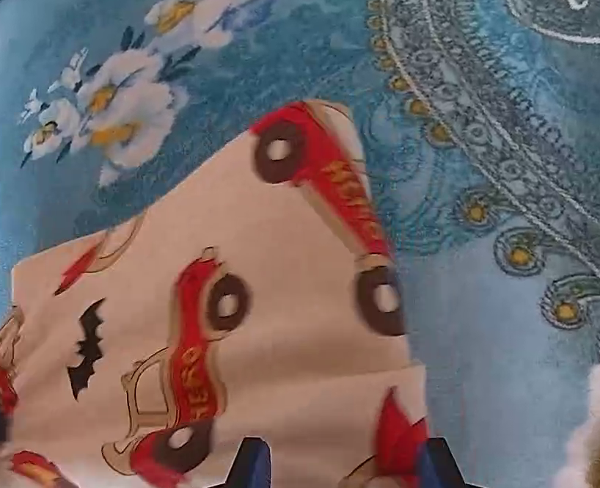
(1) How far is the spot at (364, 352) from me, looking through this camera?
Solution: Around 15.0 cm.
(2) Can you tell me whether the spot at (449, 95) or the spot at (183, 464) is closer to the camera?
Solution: The spot at (183, 464).
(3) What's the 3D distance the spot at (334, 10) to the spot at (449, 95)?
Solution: Around 8.0 cm.
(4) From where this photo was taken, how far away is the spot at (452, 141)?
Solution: Around 17.8 cm.
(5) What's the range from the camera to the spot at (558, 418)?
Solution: Around 13.8 cm.
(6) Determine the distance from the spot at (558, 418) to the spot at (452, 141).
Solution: Around 11.8 cm.
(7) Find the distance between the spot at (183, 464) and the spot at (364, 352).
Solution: Around 8.1 cm.
